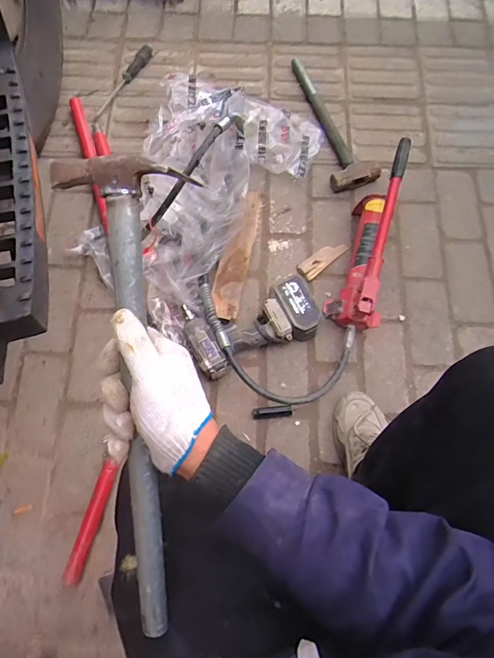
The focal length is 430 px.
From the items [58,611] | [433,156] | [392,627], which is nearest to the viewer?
[392,627]

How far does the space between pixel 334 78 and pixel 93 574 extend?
1344 millimetres

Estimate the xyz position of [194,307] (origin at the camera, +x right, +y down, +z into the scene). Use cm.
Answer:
(-10.6, -4.3, 87.3)

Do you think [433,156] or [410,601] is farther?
[433,156]

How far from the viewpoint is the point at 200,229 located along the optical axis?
0.90 m

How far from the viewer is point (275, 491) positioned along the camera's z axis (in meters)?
0.36

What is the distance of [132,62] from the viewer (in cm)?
113.0

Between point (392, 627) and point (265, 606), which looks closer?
point (392, 627)

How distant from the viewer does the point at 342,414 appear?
2.696 feet

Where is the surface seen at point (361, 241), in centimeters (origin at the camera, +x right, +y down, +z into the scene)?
(24.3, -18.6, 91.0)

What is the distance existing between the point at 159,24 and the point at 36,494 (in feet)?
4.04

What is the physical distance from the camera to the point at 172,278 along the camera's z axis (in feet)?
2.92

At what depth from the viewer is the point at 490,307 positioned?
930 millimetres

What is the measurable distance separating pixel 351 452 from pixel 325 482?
0.42 m

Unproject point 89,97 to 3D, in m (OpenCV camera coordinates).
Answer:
(-0.408, -0.602, 1.116)

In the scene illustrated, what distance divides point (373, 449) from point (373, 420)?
0.531 ft

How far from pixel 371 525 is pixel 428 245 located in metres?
0.81

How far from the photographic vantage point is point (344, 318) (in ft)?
2.82

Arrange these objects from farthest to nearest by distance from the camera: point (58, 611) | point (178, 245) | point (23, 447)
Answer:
point (178, 245) > point (23, 447) > point (58, 611)

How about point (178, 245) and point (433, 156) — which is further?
point (433, 156)

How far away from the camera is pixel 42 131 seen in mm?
986

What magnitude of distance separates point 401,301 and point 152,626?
74.9 cm

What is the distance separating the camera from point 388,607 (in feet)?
1.08
